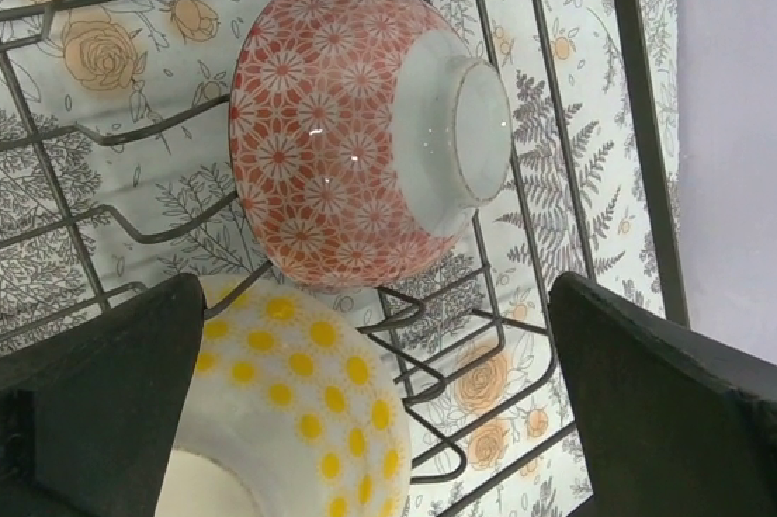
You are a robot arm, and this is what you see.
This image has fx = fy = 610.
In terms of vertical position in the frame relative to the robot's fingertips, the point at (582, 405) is further down.
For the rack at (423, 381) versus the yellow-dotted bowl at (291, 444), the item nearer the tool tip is the yellow-dotted bowl.
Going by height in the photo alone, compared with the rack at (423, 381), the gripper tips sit higher.
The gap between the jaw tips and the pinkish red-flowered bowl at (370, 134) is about 48 mm.
